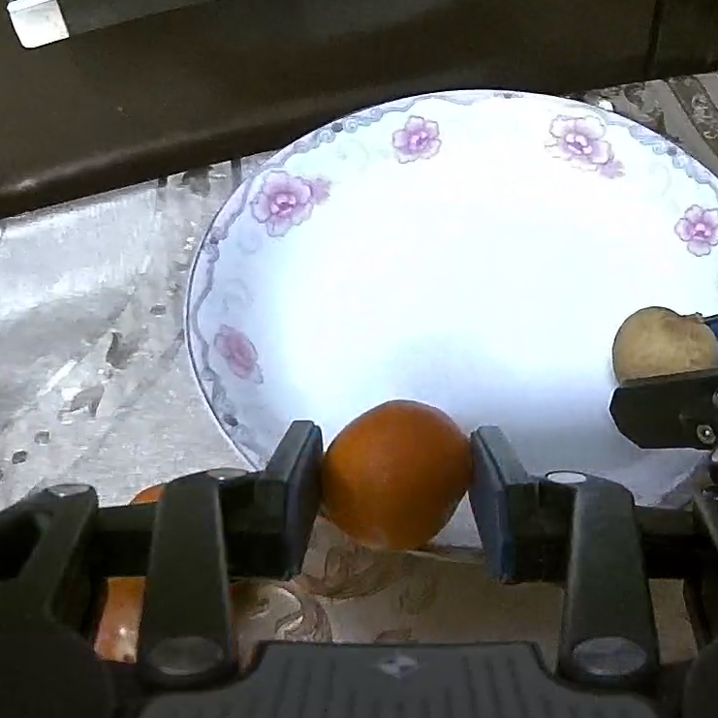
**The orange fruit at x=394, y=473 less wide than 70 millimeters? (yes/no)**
Yes.

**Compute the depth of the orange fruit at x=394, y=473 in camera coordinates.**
~13.4 centimeters.

